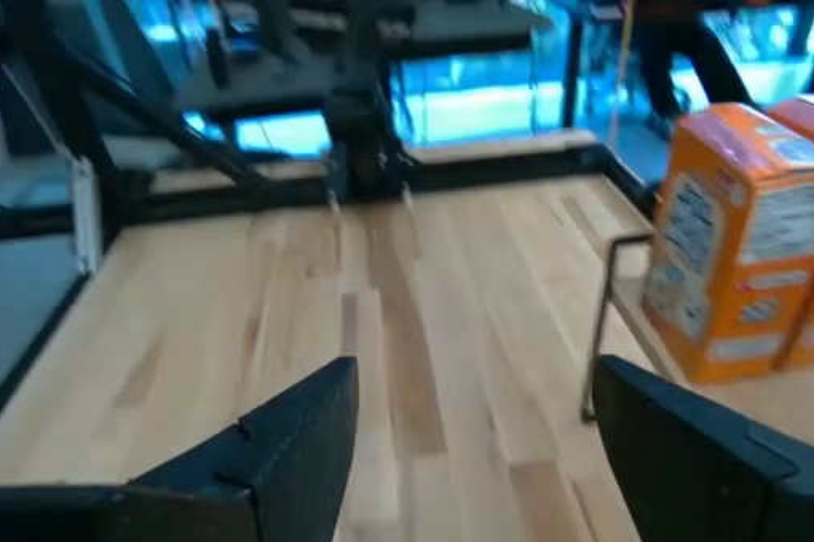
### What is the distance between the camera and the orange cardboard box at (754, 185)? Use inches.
8.0 in

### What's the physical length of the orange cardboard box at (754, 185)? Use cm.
12.8 cm

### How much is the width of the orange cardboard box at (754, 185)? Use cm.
7.8 cm

